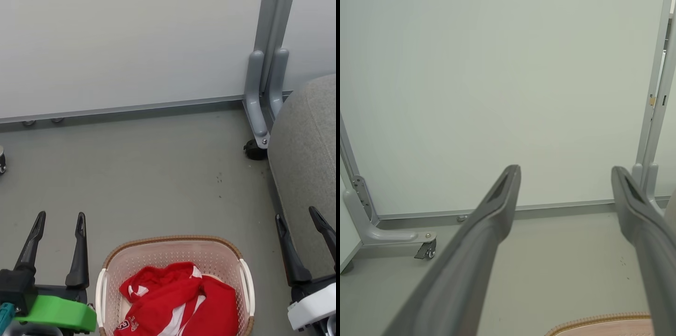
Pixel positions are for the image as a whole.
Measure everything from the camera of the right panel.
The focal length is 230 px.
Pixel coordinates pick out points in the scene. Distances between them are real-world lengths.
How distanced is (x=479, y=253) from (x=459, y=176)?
777 millimetres

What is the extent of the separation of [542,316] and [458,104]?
2.076 feet

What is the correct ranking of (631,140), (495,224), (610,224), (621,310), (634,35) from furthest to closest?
(610,224) > (631,140) > (634,35) > (621,310) > (495,224)

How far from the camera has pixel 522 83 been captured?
69.3cm

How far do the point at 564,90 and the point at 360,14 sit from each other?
0.571 meters

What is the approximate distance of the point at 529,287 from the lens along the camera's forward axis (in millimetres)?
659

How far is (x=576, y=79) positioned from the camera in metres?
0.680

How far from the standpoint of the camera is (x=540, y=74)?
67.8 centimetres

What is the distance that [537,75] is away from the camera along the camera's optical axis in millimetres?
680

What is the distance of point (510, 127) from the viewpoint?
0.753m

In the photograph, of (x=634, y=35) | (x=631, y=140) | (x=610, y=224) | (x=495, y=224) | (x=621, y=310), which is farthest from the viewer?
(x=610, y=224)

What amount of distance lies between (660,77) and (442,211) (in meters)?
0.896

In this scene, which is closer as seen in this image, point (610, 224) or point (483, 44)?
point (483, 44)

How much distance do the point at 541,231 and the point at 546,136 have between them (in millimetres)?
358

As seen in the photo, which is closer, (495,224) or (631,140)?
(495,224)

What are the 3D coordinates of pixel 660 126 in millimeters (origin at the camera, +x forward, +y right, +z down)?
(726, 542, -152)

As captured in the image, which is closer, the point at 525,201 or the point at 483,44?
the point at 483,44

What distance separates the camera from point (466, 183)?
0.843m

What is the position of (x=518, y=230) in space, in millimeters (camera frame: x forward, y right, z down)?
(875, 43, 235)

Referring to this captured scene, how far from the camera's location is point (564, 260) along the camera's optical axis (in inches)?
28.50

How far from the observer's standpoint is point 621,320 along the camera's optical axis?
1.333 feet

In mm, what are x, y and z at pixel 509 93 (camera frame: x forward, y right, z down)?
(707, 5, -226)

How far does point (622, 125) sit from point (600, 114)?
3.74 inches
